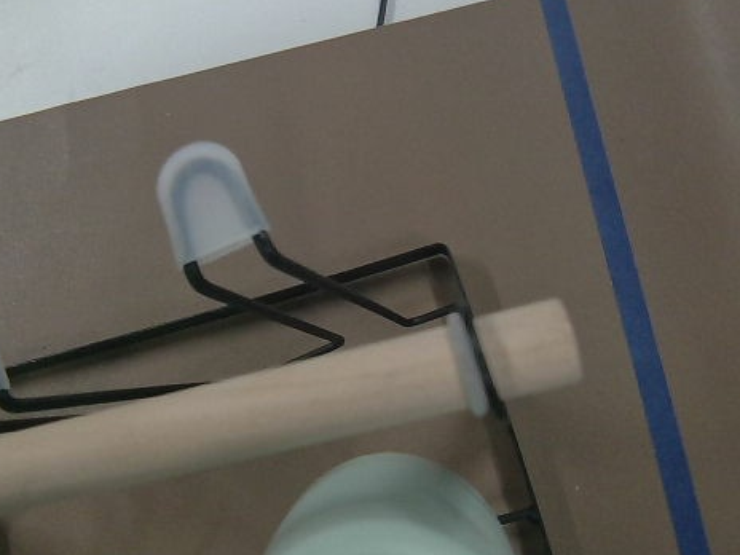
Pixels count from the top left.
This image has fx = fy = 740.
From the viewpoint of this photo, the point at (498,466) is 28 cm away.
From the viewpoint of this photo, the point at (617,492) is 28 cm away.
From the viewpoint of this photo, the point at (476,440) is 28 cm away.
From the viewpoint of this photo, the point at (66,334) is 33 cm away.
